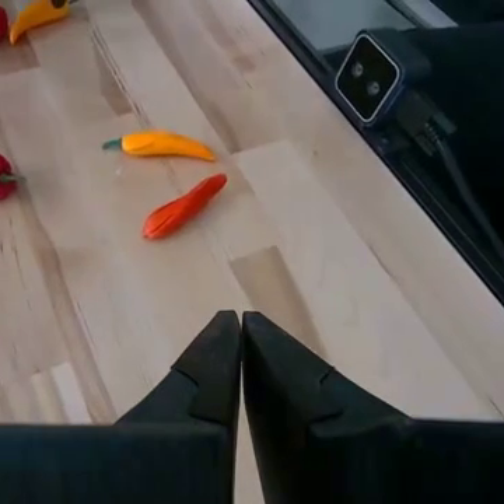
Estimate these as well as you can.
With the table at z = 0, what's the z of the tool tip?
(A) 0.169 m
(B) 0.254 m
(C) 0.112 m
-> C
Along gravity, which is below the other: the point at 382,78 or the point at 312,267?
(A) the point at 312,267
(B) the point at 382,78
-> A
